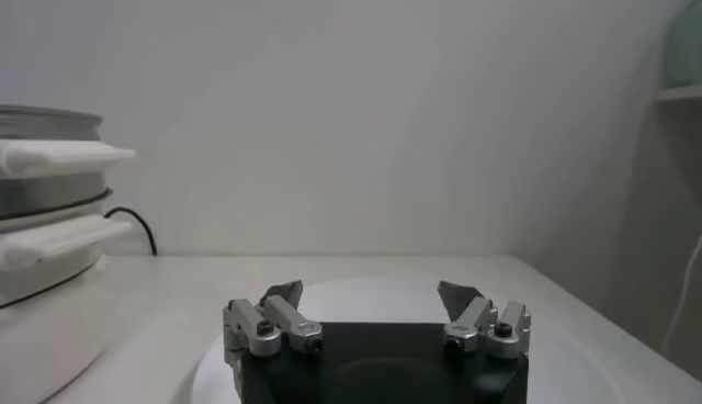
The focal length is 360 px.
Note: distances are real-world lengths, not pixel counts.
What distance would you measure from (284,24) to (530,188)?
1.605ft

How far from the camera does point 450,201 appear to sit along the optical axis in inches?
24.71

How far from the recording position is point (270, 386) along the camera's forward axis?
0.394ft

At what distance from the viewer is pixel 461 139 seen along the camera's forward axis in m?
0.609

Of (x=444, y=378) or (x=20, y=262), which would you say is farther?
(x=20, y=262)

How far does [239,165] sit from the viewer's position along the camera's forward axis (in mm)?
606

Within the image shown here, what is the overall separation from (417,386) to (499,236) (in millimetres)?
571

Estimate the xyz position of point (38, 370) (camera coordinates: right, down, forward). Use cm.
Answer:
(-22.6, 11.7, 25.8)

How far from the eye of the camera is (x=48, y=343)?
0.866ft

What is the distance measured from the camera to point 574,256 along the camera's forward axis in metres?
0.654

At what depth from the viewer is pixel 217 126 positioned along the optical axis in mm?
595

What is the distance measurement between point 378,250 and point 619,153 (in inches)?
17.62

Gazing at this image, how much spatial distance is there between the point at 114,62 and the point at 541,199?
74.3 cm

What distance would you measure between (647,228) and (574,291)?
0.169m

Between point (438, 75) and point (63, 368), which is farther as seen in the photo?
point (438, 75)

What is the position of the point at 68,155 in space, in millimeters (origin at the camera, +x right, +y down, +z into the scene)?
(-188, -33, 236)

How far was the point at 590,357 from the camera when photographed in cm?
28.7

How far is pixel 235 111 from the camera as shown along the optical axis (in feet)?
1.940

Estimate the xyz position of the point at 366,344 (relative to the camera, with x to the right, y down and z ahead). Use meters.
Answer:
(0.005, 0.056, 0.148)

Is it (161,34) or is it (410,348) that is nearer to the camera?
(410,348)

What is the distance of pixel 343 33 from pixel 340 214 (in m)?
0.292

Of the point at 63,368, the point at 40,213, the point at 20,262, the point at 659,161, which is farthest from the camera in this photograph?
the point at 659,161

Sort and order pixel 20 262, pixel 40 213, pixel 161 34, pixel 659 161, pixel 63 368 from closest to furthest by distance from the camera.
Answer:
pixel 20 262 < pixel 40 213 < pixel 63 368 < pixel 161 34 < pixel 659 161
